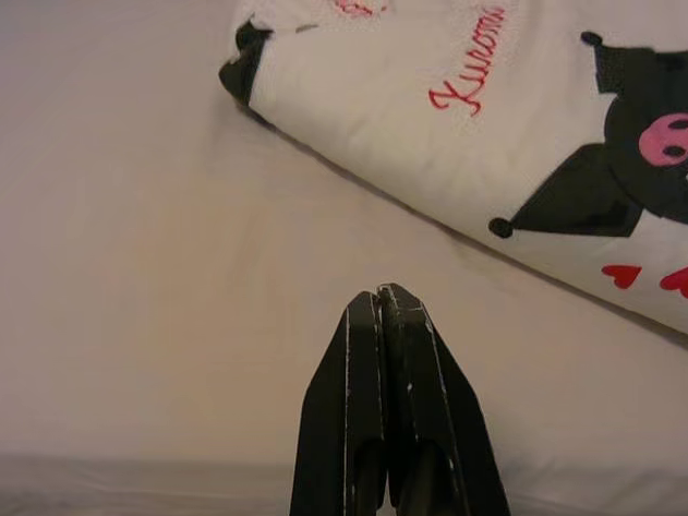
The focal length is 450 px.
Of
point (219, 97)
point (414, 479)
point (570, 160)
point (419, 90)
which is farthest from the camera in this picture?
point (219, 97)

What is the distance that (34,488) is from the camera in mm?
347

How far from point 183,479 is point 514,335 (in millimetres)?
270

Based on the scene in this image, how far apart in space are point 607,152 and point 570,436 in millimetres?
196

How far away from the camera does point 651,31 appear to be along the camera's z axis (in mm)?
364

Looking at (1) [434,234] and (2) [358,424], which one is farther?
(1) [434,234]

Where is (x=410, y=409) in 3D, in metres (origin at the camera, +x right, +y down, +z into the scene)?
(0.010, 0.023, 0.068)

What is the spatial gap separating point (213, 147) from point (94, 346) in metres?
0.24

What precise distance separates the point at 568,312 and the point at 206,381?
0.925 feet

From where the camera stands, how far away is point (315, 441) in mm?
68

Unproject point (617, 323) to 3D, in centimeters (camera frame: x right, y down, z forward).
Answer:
(20.3, 4.9, 33.2)

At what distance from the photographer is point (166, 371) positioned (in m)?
0.36

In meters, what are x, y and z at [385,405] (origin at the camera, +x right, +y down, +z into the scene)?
(0.007, 0.024, 0.073)

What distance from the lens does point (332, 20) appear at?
52.0 centimetres

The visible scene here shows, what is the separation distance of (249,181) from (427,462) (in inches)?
16.67

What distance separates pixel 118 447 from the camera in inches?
13.24

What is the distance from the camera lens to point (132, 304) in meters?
0.39

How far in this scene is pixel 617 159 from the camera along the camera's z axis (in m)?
0.30

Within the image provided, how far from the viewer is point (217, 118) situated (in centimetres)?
52.3

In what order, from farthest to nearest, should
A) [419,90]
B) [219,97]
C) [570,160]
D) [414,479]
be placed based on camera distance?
[219,97] → [419,90] → [570,160] → [414,479]

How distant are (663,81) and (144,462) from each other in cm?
47.1

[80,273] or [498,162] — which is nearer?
[498,162]

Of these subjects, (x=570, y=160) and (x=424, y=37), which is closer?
(x=570, y=160)
